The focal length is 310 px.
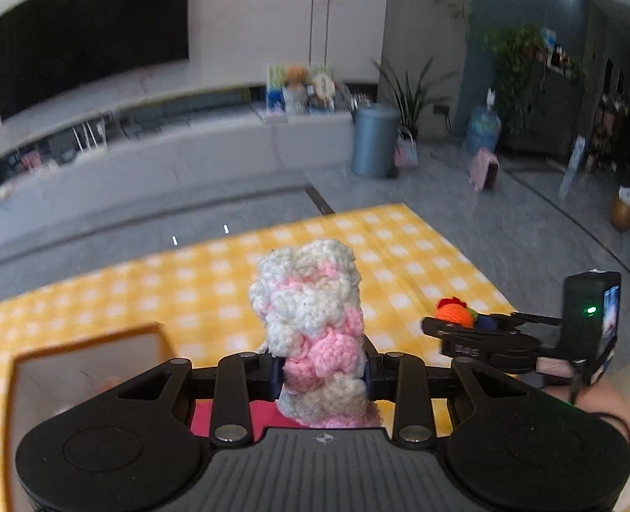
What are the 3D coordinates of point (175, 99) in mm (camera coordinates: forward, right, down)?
(1453, -771, -862)

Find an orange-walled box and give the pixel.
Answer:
(88,365)

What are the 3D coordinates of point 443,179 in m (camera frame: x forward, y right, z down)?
(1.754, 0.768, -0.466)

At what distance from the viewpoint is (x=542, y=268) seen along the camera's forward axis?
3.736 feet

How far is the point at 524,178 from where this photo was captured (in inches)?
76.32

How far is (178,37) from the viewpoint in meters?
1.160

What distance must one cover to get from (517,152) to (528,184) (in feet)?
2.034

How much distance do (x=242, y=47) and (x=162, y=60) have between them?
1.435 ft

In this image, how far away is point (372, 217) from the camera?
0.632m

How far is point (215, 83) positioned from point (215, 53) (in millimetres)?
176

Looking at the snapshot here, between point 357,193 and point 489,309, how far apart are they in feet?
3.855

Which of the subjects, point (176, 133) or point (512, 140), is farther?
point (512, 140)

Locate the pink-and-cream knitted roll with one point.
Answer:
[312, 318]

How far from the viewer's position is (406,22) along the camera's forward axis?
1.559 meters

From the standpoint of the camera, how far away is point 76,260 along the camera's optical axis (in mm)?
1104

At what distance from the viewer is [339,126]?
1645 millimetres

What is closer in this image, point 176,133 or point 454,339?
point 454,339

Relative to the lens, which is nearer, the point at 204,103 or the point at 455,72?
the point at 204,103

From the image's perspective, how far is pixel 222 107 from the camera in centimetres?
159.8
